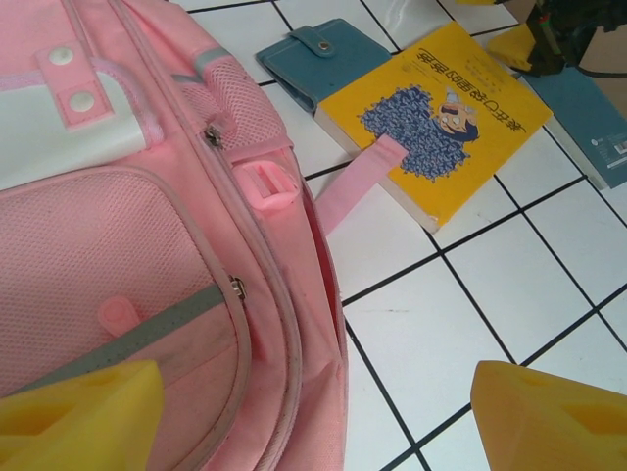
Judging by the camera image, is 'the gripper is not to the left of the yellow picture book' false or true?
false

Suppose the teal wallet is centered in the frame; which way should the camera turn to center the yellow picture book instead, left or right?
right

